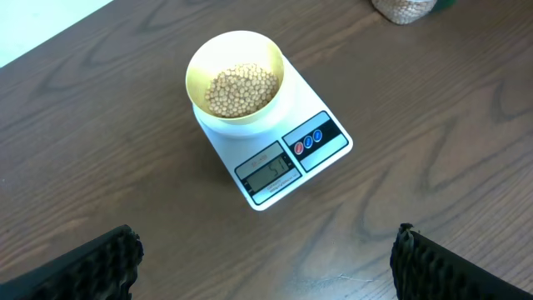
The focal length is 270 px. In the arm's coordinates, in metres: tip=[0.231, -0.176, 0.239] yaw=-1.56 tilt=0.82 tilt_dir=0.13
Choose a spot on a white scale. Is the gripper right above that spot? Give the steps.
White scale: at (276, 150)
Going straight down, the gripper lands at: (291, 250)
Error right in the image ≈ -0.016 m
Error up in the image ≈ 0.118 m
Image right, in the arm's axes = (cos(yaw), sin(yaw)) = (cos(-1.56), sin(-1.56)) = (0.011, -1.000)
Image up, in the arm's axes = (-sin(yaw), cos(yaw)) = (1.000, 0.011)
Move = error right × image right + error up × image up = -0.016 × (0.011, -1.000) + 0.118 × (1.000, 0.011) = (0.118, 0.017) m
New position = tip + move = (0.231, -0.176) + (0.118, 0.017) = (0.349, -0.159) m
Length of the move = √(0.118² + 0.017²) = 0.119 m
Lined up (within 0.02 m)? 0.119 ≥ 0.02, so no
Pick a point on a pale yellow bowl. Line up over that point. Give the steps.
Pale yellow bowl: at (239, 47)
Going straight down, the gripper lands at: (291, 250)
Error right in the image ≈ -0.059 m
Error up in the image ≈ 0.242 m
Image right, in the arm's axes = (cos(yaw), sin(yaw)) = (cos(-1.56), sin(-1.56)) = (0.011, -1.000)
Image up, in the arm's axes = (-sin(yaw), cos(yaw)) = (1.000, 0.011)
Move = error right × image right + error up × image up = -0.059 × (0.011, -1.000) + 0.242 × (1.000, 0.011) = (0.241, 0.062) m
New position = tip + move = (0.231, -0.176) + (0.241, 0.062) = (0.472, -0.114) m
Length of the move = √(0.241² + 0.062²) = 0.249 m
Lined up already (within 0.02 m)? 0.249 ≥ 0.02, so no
